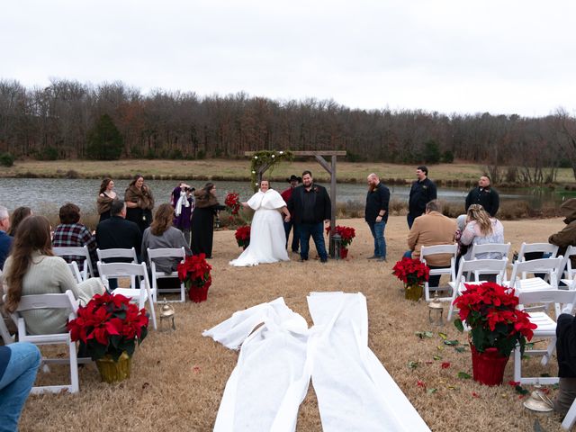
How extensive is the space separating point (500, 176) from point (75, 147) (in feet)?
173

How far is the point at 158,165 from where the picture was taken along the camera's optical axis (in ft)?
189

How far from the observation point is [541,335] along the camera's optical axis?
439 centimetres

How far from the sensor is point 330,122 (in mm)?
72062

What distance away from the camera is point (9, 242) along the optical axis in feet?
17.6

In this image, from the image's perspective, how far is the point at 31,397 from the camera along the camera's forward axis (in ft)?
13.5

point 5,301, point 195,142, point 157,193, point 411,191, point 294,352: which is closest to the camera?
point 5,301

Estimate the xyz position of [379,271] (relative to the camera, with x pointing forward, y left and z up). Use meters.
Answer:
(9.43, -1.76, -1.07)

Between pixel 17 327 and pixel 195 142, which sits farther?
pixel 195 142

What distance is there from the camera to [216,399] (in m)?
4.08

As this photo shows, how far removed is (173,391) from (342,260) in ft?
22.7

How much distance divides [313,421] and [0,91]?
7897cm

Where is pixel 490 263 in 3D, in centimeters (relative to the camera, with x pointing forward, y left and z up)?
(594, -245, -57)

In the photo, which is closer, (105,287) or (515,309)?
(515,309)

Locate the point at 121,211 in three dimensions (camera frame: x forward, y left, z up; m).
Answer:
(7.18, 2.45, 0.07)

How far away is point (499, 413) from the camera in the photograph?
3834mm

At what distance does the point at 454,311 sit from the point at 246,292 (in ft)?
10.4

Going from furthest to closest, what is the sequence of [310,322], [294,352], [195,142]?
[195,142] > [310,322] > [294,352]

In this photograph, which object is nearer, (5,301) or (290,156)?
(5,301)

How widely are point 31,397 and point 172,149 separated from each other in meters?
65.5

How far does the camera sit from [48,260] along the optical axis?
425 cm

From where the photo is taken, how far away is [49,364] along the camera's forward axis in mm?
4906

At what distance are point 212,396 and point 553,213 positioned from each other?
24.4m
